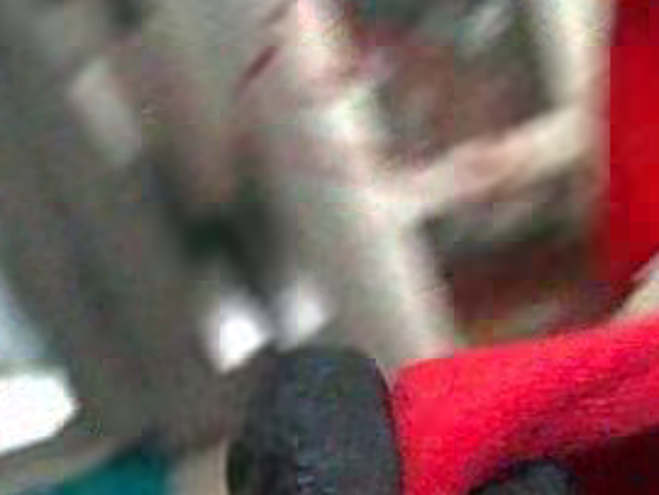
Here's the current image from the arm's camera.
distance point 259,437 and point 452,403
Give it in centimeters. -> 1.5cm
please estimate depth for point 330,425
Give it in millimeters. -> 72mm
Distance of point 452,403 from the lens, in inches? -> 2.9in
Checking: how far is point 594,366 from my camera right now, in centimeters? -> 7.6cm
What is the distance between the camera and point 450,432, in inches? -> 2.8in
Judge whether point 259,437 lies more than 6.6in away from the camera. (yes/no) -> no
